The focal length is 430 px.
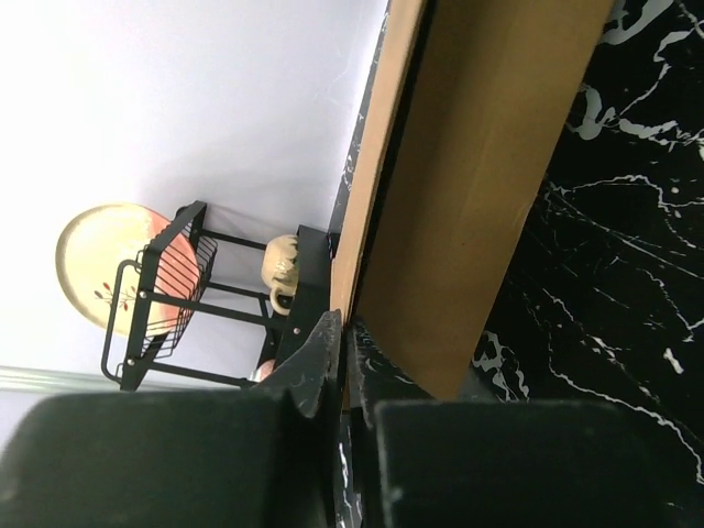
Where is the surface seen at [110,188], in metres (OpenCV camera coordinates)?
(-0.393, -0.128, 0.687)

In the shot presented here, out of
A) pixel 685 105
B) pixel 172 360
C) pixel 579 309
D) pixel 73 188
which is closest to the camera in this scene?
pixel 685 105

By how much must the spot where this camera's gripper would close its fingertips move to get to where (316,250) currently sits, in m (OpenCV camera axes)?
(-0.055, -0.046, 0.501)

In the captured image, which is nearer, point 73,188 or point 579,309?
point 579,309

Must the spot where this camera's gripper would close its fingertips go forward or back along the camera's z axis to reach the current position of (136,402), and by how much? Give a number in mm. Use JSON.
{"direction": "back", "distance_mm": 115}

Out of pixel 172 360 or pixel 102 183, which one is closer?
pixel 102 183

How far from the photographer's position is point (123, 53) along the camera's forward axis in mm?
608

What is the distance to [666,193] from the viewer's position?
0.15 m

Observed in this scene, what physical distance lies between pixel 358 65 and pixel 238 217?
0.32 meters

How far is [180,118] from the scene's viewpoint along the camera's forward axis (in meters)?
0.66

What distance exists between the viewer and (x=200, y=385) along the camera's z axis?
891 mm

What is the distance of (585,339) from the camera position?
17.1cm

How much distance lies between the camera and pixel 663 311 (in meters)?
0.14

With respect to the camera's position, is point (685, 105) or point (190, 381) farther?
point (190, 381)

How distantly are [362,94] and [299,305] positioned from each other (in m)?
0.38

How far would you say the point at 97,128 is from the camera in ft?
2.12

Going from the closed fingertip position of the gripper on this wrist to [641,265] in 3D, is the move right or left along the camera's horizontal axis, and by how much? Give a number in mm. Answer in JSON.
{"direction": "right", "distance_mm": 105}

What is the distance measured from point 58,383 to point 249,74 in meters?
0.67

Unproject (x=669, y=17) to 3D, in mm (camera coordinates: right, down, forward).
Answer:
(117, -93, 158)

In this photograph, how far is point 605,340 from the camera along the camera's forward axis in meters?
0.16

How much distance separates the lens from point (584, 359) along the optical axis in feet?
0.56

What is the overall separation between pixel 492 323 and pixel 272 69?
56.9 cm

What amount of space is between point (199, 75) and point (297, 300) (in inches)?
15.24

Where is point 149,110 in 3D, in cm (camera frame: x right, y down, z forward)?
(-31.1, -24.0, 64.7)

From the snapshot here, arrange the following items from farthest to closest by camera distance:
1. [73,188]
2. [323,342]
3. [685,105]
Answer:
[73,188] > [685,105] > [323,342]

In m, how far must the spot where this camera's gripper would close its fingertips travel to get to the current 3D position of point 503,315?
0.11

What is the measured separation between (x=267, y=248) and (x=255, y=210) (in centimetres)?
8.3
